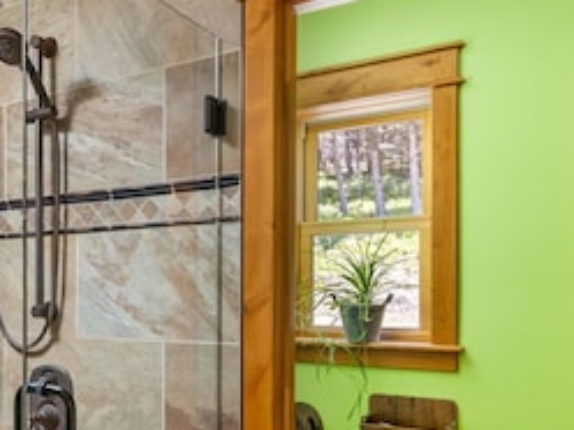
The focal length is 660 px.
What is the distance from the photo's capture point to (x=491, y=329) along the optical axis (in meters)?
2.59

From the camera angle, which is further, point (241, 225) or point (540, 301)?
point (540, 301)

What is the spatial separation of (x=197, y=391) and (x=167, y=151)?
2.07 feet

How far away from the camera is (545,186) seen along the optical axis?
2579mm

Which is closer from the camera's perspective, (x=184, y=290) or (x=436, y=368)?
(x=184, y=290)

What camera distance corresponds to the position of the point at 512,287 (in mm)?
2578

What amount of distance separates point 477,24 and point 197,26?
1.25m

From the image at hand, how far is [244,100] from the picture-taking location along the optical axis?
1790 mm

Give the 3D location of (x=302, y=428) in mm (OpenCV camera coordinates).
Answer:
(51, 862, 2699)

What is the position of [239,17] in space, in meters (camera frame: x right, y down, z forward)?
(-0.14, -0.51, 1.84)

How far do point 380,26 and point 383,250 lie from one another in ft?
2.81

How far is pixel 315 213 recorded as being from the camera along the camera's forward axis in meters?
2.95

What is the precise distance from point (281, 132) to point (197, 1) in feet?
1.44

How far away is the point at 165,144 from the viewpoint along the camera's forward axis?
5.69ft

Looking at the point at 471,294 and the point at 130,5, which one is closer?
the point at 130,5

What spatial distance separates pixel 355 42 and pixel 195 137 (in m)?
1.26

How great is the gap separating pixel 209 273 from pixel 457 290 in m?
1.19

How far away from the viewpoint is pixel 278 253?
1730 millimetres

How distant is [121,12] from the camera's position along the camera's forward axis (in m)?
1.71

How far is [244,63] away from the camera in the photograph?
1.81 meters

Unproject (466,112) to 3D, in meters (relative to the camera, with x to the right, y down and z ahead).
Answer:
(0.60, -0.35, 2.70)
